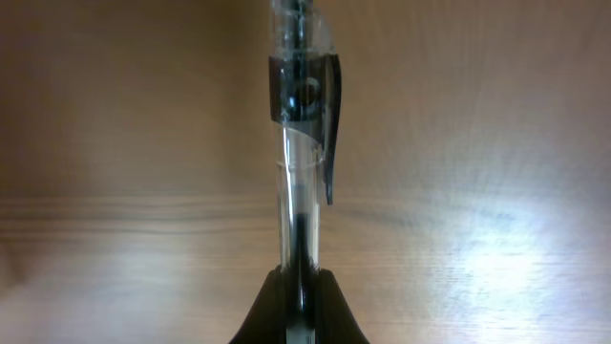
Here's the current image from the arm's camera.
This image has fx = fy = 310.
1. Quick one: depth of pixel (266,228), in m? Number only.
0.201
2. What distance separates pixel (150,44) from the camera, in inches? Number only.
6.8
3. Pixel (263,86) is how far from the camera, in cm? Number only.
17.0
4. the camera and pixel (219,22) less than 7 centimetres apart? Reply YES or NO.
NO.
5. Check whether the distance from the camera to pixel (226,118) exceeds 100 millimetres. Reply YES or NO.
YES.
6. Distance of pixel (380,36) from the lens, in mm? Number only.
151
